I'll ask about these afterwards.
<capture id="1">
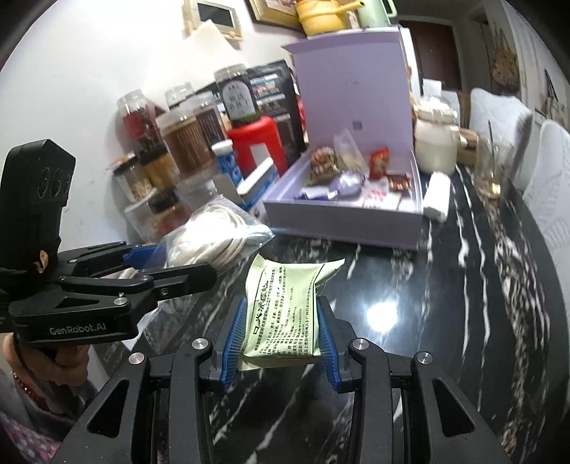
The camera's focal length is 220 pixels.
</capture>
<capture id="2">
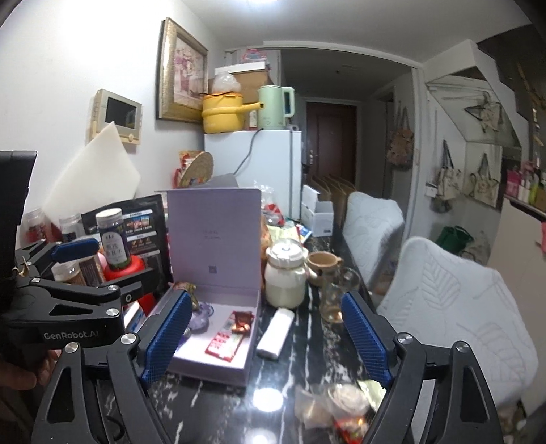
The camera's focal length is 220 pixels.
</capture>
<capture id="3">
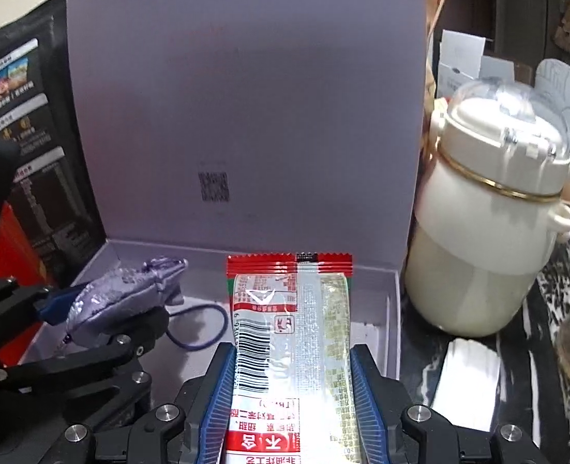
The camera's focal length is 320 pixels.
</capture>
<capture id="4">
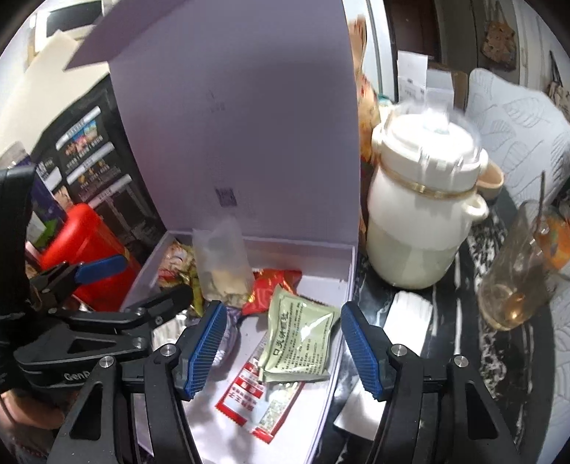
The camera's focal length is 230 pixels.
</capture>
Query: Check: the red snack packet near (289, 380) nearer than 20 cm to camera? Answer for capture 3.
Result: yes
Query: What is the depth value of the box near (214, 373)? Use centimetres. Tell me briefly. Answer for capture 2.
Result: That's 30.1 cm.
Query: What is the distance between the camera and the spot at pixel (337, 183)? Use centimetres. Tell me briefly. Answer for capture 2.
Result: Roughly 152.0 cm from the viewpoint.
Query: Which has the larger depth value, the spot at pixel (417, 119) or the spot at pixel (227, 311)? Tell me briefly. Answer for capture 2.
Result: The spot at pixel (417, 119) is more distant.
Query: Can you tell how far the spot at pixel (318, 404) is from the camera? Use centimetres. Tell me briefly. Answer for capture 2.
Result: 22.0 cm or so.
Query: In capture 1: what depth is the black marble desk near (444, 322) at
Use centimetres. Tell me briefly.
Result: Roughly 17.0 cm from the viewpoint.
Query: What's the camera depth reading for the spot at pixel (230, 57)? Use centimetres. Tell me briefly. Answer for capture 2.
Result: The depth is 145.2 cm.
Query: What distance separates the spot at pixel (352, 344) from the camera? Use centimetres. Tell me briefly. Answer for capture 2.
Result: About 39.4 cm.
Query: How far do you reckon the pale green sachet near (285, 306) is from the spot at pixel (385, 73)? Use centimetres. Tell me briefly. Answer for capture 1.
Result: roughly 43.3 cm
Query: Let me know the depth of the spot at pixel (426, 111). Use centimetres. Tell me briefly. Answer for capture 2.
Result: It's roughly 144.1 cm from the lens.
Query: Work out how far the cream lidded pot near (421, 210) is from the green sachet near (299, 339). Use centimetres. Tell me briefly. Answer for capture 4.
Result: My estimate is 12.7 cm.
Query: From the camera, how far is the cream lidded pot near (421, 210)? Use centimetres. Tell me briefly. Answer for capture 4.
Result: 13.2 cm from the camera.
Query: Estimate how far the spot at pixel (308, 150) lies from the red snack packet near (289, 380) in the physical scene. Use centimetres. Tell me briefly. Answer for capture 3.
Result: Around 10.9 cm, point to point.
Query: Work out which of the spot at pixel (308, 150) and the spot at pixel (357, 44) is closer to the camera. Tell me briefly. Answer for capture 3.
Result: I'd say the spot at pixel (357, 44).
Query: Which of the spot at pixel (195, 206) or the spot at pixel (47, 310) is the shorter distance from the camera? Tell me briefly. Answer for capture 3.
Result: It's the spot at pixel (47, 310).
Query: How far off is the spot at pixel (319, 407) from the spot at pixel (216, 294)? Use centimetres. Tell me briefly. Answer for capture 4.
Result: Close to 13.9 cm.
